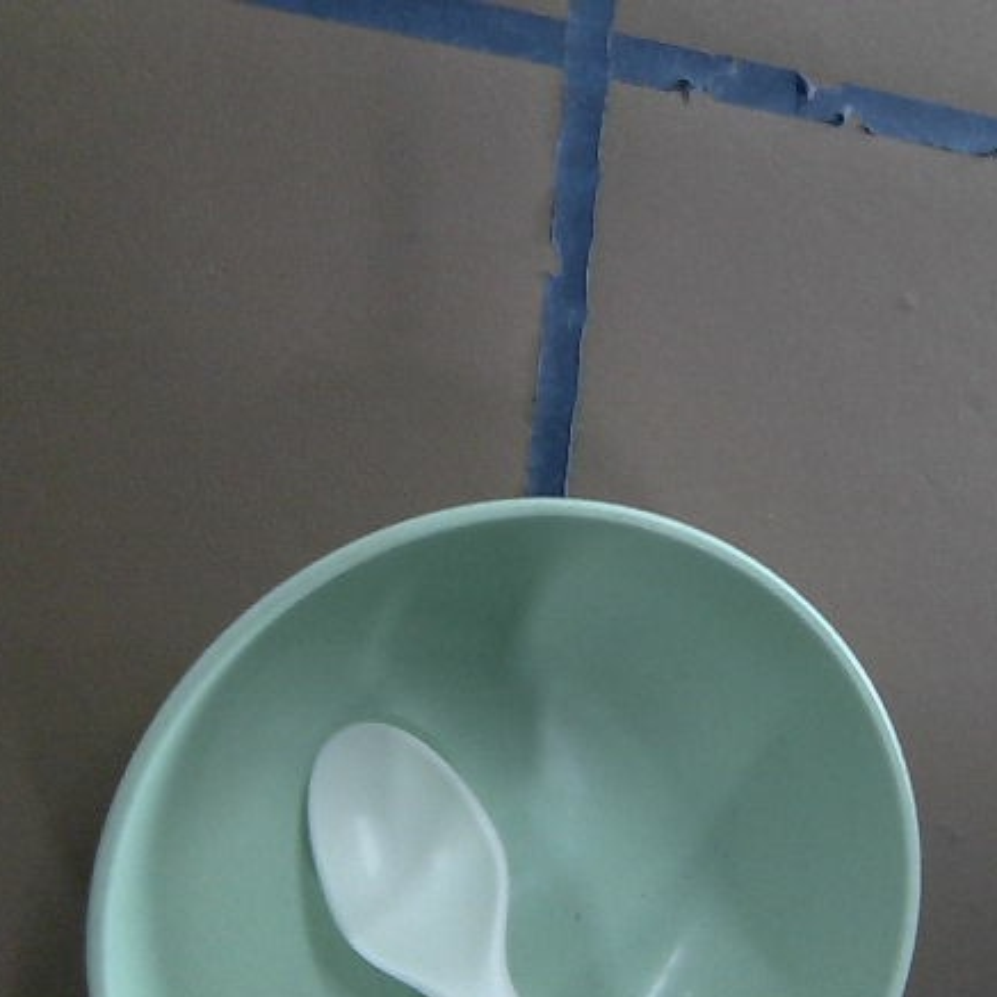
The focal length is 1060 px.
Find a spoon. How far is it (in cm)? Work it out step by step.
Position in the image: (404, 843)
Edge pixels: (345, 935), (506, 894)
Apparent span = √((506 − 345)² + (935 − 894)²) = 166 px
Real span ≈ 3.1 cm
Distance from the camera = focal length × real span ÷ apparent span = 1060 × 3.1 ÷ 166 = 19.8 cm
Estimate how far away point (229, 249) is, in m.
0.204
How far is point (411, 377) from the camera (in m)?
0.214
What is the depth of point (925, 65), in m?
0.240
